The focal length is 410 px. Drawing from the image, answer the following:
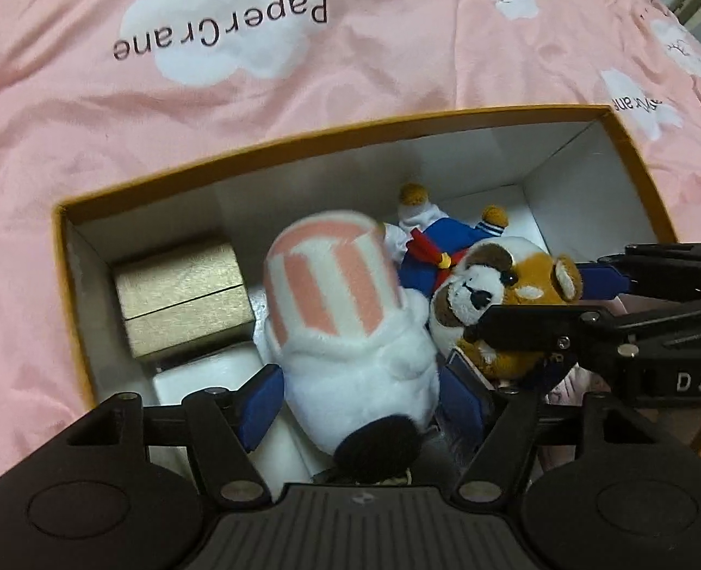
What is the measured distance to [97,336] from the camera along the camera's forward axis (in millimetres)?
123

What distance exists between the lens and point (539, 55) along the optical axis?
350 millimetres

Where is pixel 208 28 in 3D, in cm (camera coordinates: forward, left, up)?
(24.7, 10.9, 19.2)

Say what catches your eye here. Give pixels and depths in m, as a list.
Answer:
- gold-coloured small box (182,294): 0.165 m
- open box (340,130): 0.143 m
- pink-and-white striped hat (345,326): 0.144 m
- pink quilt (198,92): 0.250 m

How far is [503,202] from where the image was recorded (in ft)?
0.958

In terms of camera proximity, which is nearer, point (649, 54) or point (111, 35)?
point (111, 35)

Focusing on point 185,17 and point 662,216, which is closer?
point 662,216

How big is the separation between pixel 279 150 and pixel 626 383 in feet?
0.456

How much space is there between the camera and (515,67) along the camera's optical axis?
0.296 meters

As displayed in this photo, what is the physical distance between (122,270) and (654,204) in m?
0.292

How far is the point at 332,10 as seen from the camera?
266 millimetres

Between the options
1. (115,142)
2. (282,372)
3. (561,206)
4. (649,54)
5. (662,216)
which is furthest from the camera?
(649,54)

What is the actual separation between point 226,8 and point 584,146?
0.278 m

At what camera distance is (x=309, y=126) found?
0.276 m

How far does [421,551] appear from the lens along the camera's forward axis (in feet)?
0.158

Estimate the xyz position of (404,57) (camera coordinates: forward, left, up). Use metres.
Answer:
(0.283, -0.042, 0.180)

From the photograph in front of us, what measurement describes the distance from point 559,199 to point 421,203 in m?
0.131

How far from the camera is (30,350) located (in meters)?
0.169
